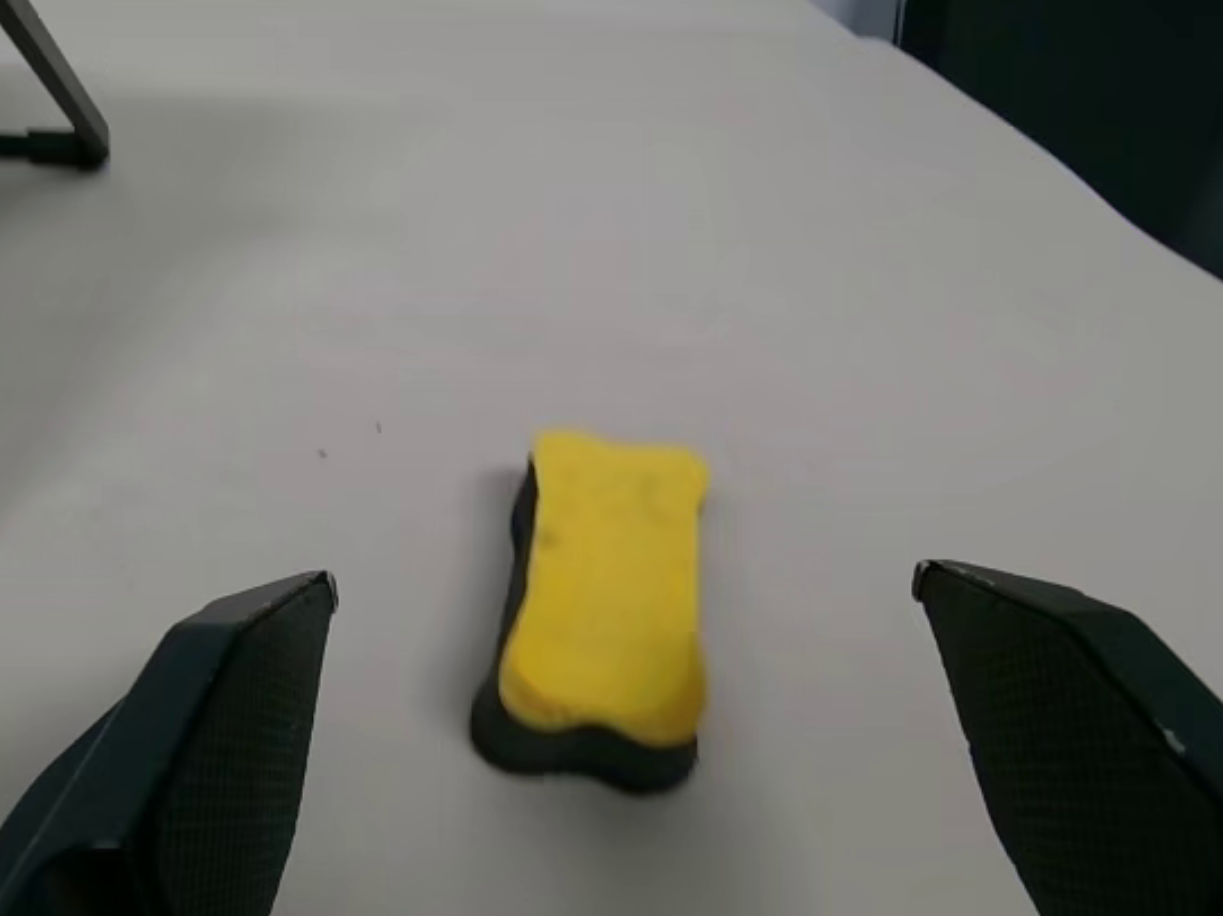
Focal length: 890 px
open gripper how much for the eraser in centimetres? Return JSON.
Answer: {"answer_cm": 3.2}
